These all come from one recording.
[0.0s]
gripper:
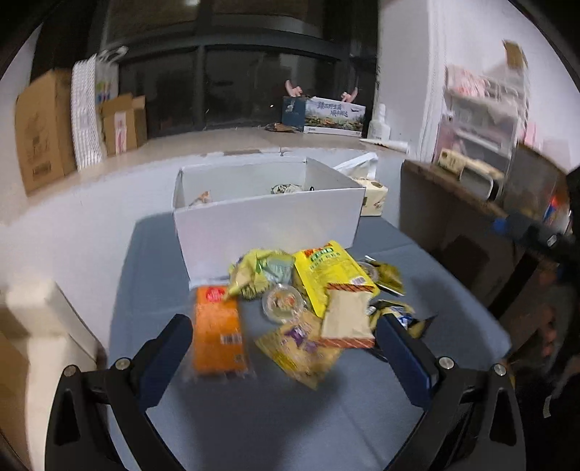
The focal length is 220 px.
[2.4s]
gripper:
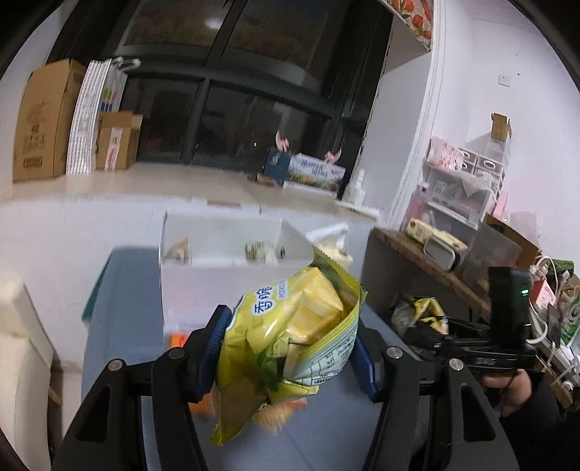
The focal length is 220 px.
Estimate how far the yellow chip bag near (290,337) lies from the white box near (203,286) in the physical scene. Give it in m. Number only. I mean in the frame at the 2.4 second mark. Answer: 0.241
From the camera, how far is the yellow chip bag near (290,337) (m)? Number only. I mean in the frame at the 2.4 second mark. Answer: 0.083
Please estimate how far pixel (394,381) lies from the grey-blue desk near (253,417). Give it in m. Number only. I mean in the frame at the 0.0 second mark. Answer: 0.157
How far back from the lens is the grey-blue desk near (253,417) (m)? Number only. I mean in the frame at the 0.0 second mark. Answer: 0.168
